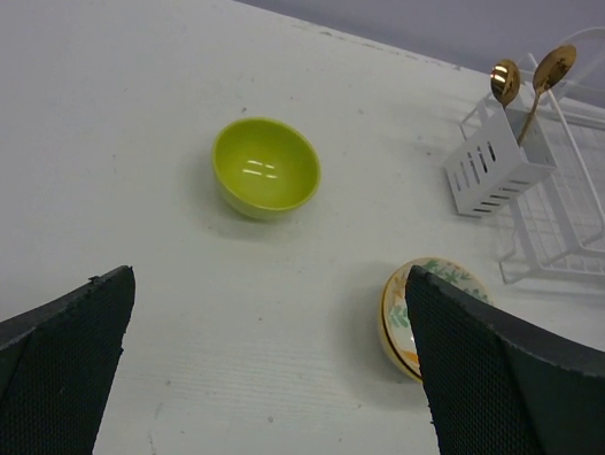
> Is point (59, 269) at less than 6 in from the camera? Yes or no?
no
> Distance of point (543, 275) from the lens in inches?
22.7
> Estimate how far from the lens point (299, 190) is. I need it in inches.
18.4
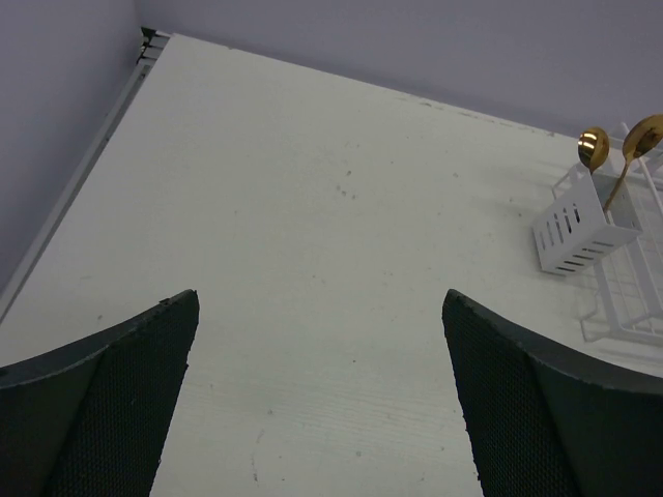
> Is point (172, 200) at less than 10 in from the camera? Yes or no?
no
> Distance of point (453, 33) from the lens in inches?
23.6
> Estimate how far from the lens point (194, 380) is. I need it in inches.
15.2
